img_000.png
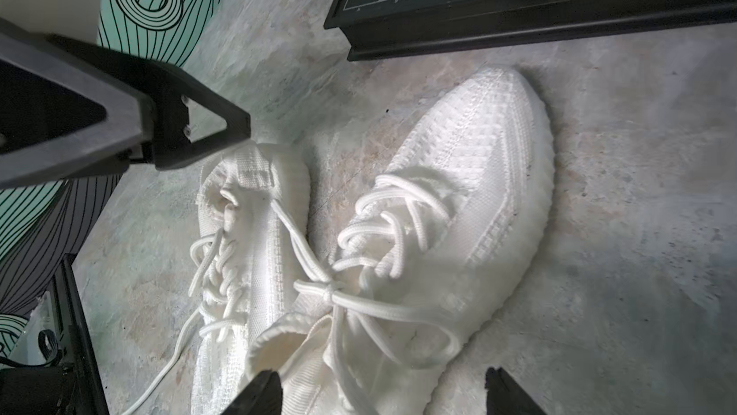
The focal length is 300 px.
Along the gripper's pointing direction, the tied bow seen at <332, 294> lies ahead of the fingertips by 0.036 metres.
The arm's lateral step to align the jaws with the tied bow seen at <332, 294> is 0.019 metres to the left.
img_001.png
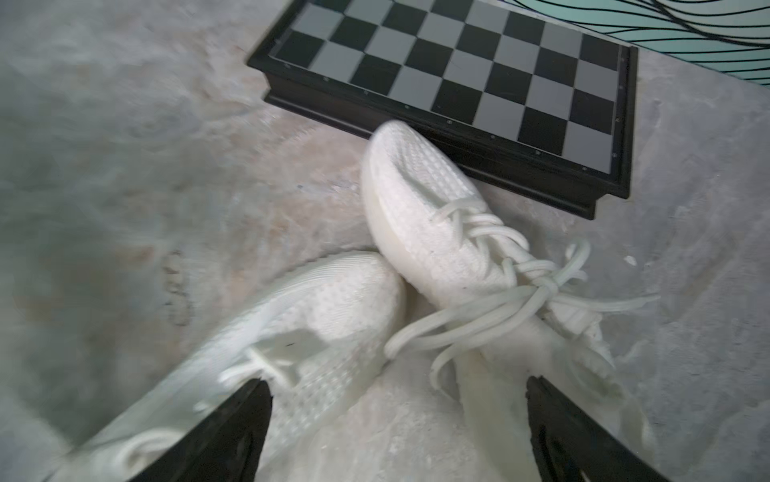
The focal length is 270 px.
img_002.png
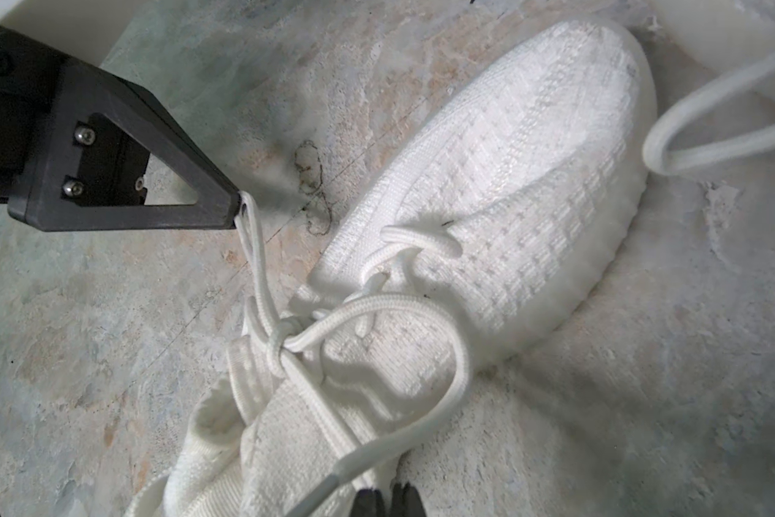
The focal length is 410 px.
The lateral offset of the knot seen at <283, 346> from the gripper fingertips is 0.031 metres to the left.
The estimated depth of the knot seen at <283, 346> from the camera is 0.131 metres.
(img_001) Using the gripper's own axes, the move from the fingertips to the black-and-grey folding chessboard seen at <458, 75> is 0.055 metres to the right, 0.100 metres up and 0.205 metres forward.
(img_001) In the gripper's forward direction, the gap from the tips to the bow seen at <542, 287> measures 0.056 metres.
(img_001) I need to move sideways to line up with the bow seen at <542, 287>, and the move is 0.079 metres to the right.
